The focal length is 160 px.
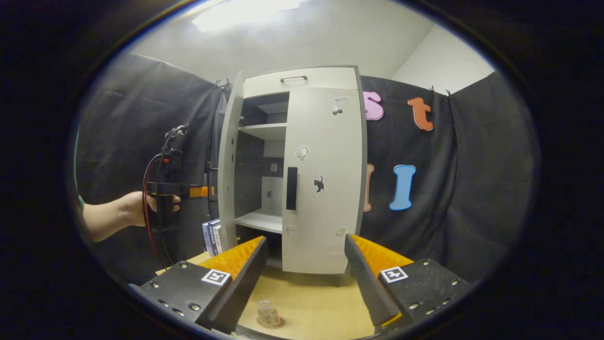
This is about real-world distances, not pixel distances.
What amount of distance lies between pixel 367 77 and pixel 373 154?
25.45 inches

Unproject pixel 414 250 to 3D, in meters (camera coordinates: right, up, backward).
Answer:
(0.782, -0.629, -0.703)

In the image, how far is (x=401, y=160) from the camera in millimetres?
763

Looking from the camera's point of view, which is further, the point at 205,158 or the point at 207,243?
the point at 205,158

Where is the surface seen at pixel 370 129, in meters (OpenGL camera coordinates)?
(0.395, 0.270, -0.803)

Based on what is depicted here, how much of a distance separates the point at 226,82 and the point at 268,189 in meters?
1.01

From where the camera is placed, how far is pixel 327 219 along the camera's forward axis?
18.85 inches

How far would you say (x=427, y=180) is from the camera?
2.348ft

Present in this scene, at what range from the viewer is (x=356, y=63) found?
1526 millimetres

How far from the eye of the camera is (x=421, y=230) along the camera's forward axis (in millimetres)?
705

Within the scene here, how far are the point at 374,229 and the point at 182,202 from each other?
1.21 metres

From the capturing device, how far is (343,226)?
465 mm

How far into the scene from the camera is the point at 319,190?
489mm

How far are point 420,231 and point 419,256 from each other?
9.99 inches

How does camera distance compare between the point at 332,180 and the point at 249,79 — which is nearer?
the point at 332,180

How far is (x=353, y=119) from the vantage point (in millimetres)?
473

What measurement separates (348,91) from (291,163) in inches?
14.44

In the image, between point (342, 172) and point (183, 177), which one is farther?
point (183, 177)

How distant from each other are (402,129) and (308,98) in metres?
0.64

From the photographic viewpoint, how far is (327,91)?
1.611 feet

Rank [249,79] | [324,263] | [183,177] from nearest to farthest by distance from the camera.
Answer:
[324,263] → [249,79] → [183,177]

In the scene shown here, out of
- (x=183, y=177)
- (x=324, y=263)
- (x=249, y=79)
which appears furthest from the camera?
(x=183, y=177)

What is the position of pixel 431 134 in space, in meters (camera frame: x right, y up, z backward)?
(0.843, 0.272, -0.716)
